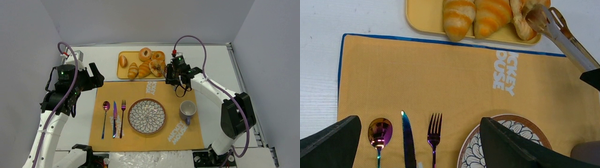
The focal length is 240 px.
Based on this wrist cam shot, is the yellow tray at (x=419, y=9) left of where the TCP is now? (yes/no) yes
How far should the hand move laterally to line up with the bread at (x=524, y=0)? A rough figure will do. right 19 cm
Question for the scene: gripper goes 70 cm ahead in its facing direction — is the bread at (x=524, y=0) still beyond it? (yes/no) no
